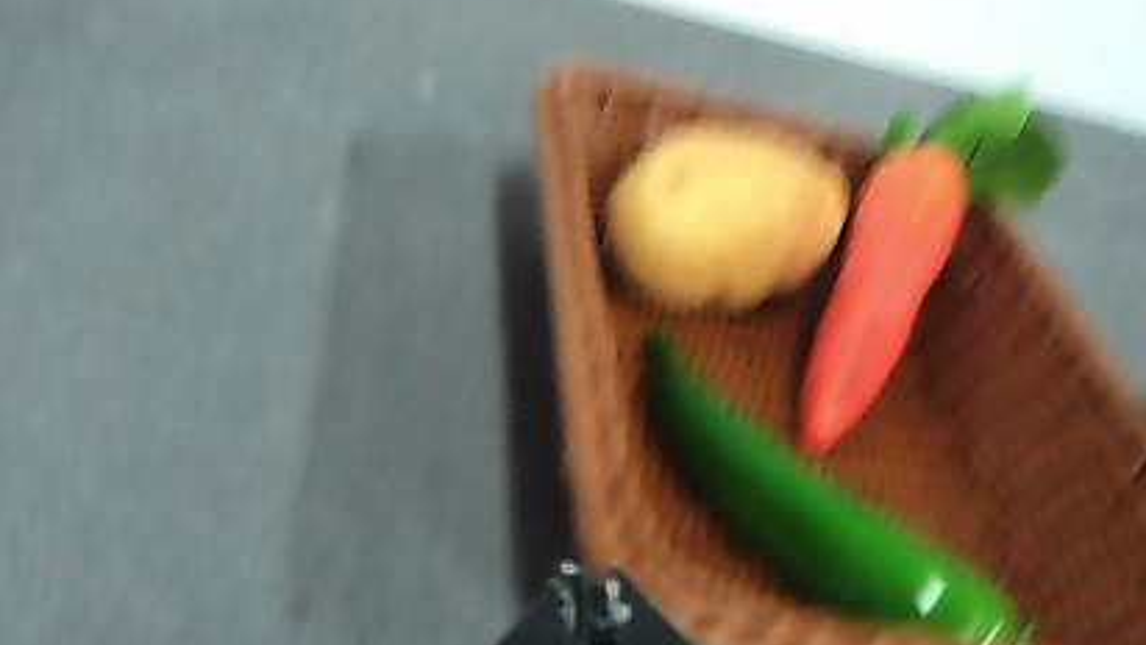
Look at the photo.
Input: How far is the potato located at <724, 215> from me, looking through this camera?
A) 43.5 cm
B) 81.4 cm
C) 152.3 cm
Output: A
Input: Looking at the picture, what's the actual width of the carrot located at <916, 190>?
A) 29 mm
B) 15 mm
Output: A
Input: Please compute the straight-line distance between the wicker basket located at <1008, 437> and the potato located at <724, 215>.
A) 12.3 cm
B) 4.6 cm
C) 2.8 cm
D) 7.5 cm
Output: A
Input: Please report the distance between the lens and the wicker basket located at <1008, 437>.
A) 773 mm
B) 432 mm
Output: B
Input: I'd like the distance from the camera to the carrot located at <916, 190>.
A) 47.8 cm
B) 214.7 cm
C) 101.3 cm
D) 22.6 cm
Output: A
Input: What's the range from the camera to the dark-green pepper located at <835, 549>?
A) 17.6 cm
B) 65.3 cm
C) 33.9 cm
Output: C
